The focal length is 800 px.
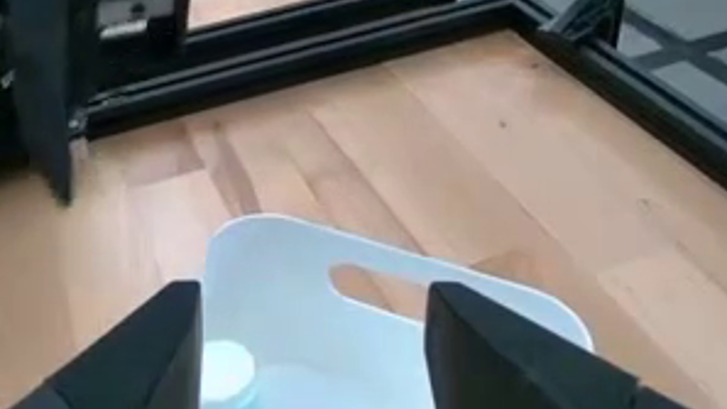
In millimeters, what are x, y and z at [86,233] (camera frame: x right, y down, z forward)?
(-151, 16, 416)

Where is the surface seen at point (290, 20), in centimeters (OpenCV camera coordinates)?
(-5.3, -13.0, 55.8)

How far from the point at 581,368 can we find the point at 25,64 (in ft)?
0.640

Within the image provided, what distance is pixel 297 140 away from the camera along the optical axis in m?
0.483

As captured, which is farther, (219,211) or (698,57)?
(698,57)

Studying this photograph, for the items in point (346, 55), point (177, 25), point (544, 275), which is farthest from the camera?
point (346, 55)

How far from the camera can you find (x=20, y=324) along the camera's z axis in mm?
367

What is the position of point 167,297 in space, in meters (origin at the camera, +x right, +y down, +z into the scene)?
(-0.025, 0.012, 0.099)

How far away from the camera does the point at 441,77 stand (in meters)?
0.538

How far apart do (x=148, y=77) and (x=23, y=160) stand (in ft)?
0.326

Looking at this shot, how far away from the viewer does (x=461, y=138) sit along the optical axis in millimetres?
485

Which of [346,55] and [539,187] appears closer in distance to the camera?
[539,187]

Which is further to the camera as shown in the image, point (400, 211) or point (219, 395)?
point (400, 211)

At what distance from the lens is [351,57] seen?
1.773 feet

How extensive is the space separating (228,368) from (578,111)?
0.318 metres

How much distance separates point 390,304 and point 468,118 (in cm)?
16.9

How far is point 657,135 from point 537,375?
0.429 m

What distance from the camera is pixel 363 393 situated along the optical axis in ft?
1.102

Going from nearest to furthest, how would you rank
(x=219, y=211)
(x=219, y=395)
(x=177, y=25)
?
(x=219, y=395) → (x=177, y=25) → (x=219, y=211)

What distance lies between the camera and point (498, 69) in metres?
0.542

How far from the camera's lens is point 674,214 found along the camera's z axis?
435 mm

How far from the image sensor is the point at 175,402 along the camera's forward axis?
86 millimetres

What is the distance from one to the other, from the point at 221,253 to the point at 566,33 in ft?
1.077
